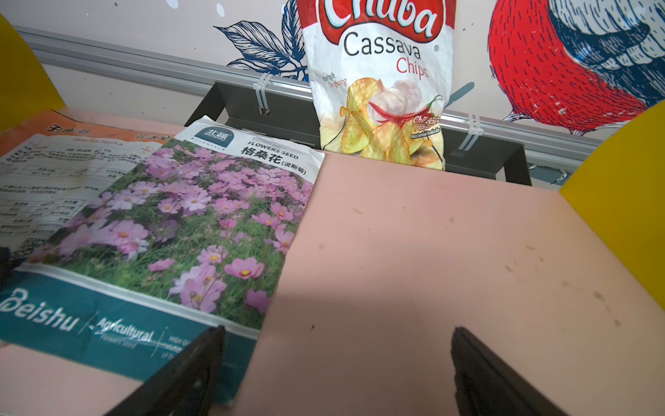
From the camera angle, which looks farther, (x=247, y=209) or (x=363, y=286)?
(x=247, y=209)

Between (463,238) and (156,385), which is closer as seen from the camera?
(156,385)

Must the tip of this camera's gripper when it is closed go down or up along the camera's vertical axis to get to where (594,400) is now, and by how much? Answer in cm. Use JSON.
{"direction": "down", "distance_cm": 2.9}

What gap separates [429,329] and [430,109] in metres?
0.204

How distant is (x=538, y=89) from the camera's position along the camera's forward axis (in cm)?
30.8

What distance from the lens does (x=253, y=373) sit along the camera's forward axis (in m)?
0.095

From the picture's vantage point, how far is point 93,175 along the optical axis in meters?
0.151

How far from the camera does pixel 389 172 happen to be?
0.211m

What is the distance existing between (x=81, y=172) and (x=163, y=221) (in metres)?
0.075

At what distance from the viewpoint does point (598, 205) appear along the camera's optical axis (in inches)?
7.19

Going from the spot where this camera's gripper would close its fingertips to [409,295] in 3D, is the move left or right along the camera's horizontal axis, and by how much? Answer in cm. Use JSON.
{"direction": "right", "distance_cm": 4.1}

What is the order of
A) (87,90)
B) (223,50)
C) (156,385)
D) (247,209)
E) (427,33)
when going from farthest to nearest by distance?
(87,90)
(223,50)
(427,33)
(247,209)
(156,385)

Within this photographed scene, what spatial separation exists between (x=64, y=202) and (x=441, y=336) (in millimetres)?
215

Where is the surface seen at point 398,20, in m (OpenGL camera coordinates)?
(0.063, 0.168, -0.227)

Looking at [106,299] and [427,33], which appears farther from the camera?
[427,33]

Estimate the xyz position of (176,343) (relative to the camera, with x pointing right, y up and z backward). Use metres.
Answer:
(-0.066, -0.055, -0.099)

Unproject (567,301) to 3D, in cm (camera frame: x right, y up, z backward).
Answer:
(13.7, -5.2, -13.6)

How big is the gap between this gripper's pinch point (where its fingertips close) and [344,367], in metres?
0.016

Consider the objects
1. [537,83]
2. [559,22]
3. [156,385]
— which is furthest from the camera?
[537,83]

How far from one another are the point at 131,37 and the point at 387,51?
1.302 ft

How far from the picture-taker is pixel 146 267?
0.115 m

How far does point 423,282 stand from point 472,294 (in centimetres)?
2.8

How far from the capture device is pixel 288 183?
17.6cm

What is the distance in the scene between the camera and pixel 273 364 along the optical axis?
98 mm

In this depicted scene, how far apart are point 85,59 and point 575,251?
0.620 metres

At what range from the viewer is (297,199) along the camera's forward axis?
0.548 ft

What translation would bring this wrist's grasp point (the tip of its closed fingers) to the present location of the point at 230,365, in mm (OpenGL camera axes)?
(-43, -11, -1)
